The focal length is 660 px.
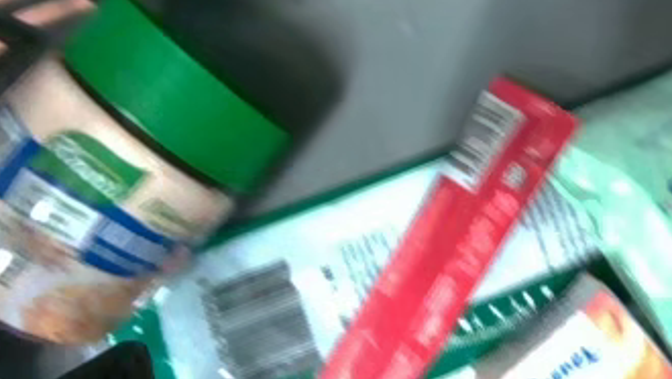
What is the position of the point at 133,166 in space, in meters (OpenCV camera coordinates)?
(-0.049, -0.006, 0.172)

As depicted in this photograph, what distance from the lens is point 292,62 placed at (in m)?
0.235

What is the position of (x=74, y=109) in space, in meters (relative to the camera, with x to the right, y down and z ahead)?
(-0.063, -0.020, 0.171)

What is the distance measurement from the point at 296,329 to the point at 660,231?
4.86 inches

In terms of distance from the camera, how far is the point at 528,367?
19.6 cm

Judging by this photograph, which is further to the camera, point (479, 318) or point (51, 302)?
point (479, 318)

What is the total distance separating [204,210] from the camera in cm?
18.8

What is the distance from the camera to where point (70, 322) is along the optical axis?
0.599 feet

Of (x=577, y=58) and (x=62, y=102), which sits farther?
(x=577, y=58)

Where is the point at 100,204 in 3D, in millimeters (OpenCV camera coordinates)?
(-57, 3, 173)

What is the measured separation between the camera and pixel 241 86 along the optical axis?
237 millimetres

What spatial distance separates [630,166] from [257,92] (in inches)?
5.09

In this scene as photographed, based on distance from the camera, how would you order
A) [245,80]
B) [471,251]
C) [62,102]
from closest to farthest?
[62,102] → [471,251] → [245,80]

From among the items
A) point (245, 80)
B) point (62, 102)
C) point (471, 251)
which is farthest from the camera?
point (245, 80)

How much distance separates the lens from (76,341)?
7.36 inches

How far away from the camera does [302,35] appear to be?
235mm

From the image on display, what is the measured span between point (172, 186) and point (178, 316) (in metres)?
0.072

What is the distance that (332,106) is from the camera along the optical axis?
23.5cm

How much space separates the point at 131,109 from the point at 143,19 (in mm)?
23

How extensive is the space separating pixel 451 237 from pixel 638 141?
70mm

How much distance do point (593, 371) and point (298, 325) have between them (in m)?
0.096

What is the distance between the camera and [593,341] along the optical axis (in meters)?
0.194

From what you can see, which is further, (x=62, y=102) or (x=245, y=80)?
(x=245, y=80)
